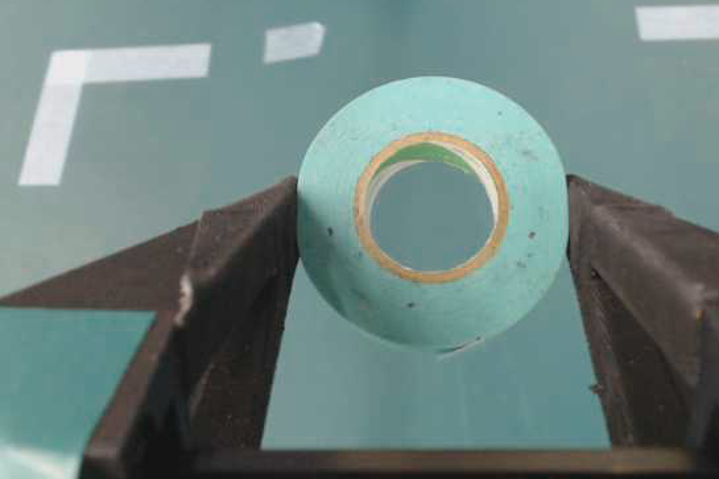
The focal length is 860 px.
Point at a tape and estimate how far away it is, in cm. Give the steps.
Position in the image: (458, 123)
Opposite edges: (428, 348), (437, 77)
Apparent size = √((437 - 428)² + (348 - 77)²) = 271 px
Physical size ≈ 5.3 cm
Depth = focal length × physical size / apparent size = 860 × 5.3 / 271 = 16.8 cm
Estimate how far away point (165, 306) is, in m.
0.09
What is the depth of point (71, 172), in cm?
36.4
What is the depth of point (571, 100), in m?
0.36
